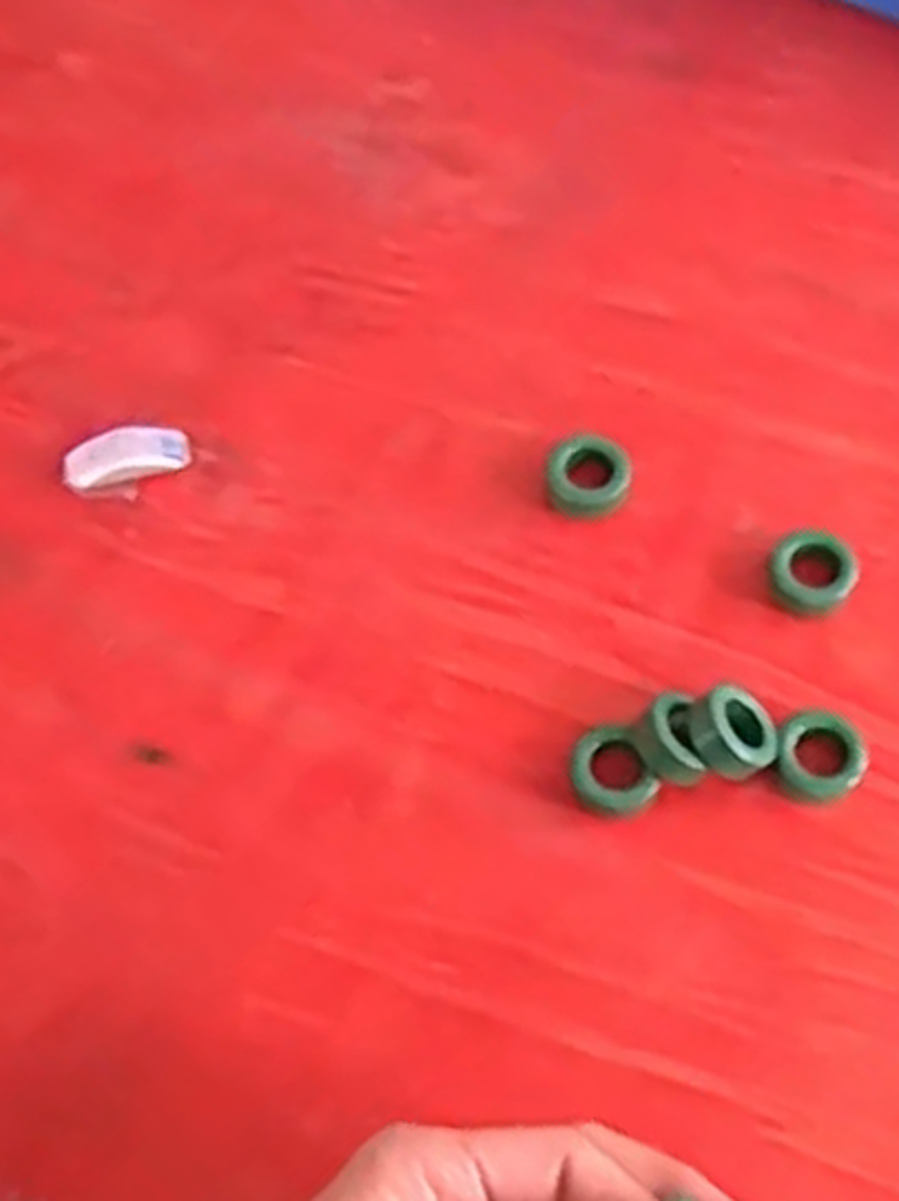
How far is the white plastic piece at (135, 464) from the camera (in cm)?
54.0
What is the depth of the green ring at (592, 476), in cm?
54.1
